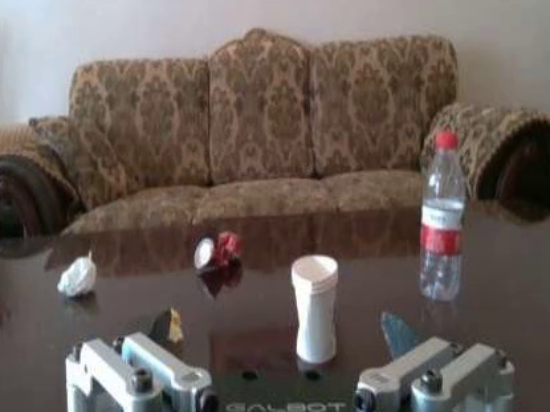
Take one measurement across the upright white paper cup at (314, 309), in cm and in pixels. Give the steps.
Physical size ≈ 4.9 cm
Edge pixels: (296, 309), (334, 309)
Size in the image = 334 - 296 = 38 px
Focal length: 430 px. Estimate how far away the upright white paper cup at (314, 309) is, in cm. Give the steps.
Distance from the camera = focal length * physical size / size in the image = 430 * 4.9 / 38 = 55.4 cm
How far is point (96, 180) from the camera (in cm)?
184.9
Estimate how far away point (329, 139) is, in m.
2.167
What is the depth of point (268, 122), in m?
2.204
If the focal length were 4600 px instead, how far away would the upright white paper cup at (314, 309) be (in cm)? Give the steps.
Distance from the camera = focal length * physical size / size in the image = 4600 * 4.9 / 38 = 593.2 cm
